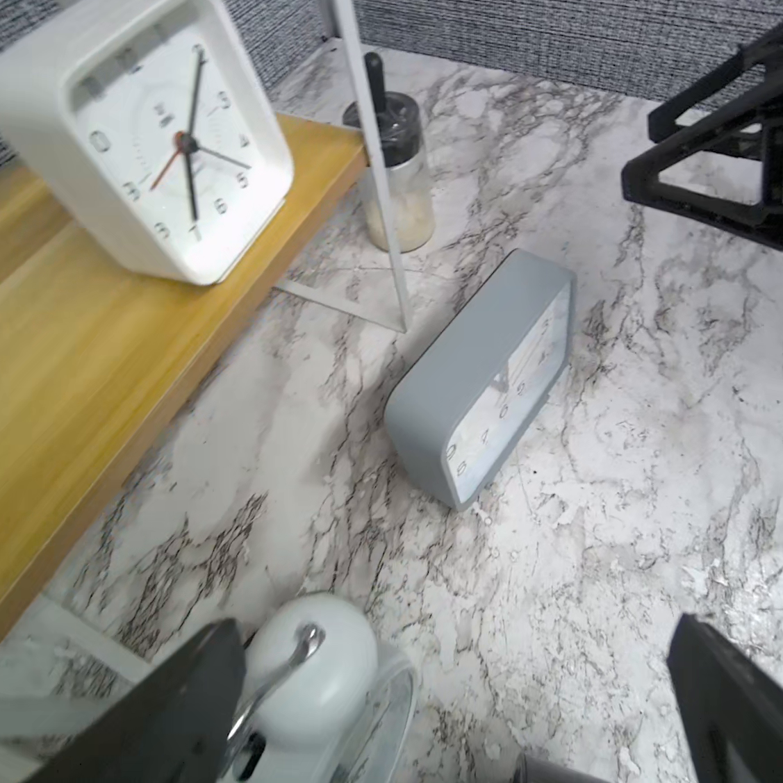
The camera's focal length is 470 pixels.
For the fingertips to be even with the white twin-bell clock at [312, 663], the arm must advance 4.1 centimeters.
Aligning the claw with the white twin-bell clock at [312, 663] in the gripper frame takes 4.7 centimeters to the left and 6.7 centimeters down.
